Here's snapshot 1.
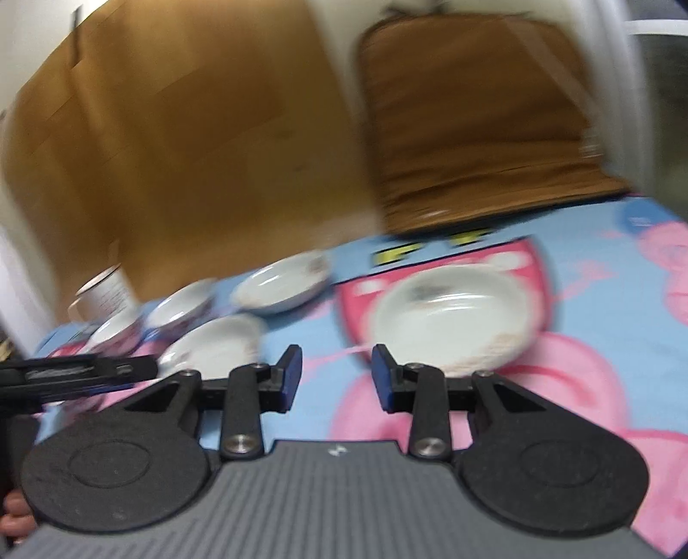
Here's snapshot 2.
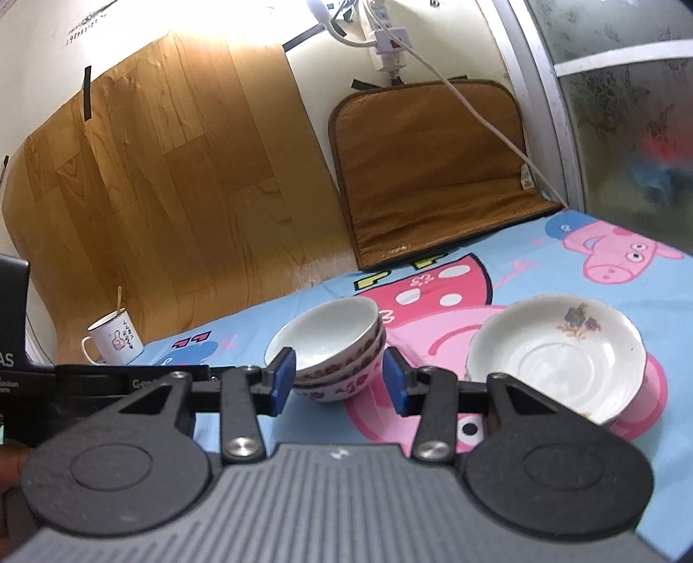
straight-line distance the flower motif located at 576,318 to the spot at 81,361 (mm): 854
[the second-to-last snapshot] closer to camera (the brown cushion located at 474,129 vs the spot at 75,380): spot at 75,380
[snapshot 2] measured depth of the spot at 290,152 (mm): 518
